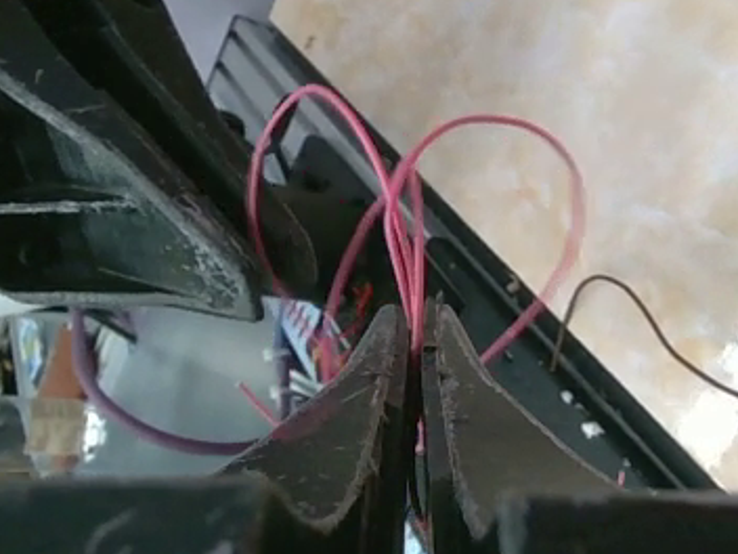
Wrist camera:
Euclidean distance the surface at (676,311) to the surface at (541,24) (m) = 0.161
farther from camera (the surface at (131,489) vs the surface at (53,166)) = surface at (53,166)
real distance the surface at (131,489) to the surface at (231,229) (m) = 0.139
